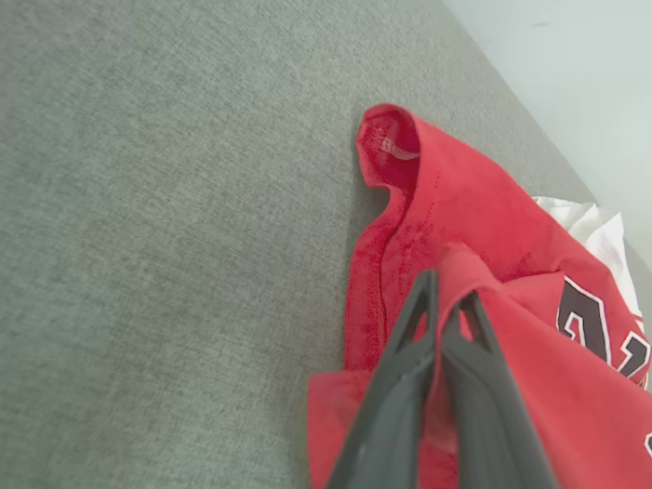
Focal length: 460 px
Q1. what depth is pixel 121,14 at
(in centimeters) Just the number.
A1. 17.0

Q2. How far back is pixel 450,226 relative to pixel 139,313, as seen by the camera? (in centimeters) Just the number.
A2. 6.8

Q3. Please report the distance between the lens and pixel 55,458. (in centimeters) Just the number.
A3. 13.3

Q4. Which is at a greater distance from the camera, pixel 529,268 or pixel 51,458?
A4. pixel 529,268

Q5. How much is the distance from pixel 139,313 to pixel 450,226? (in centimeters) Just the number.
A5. 14.0

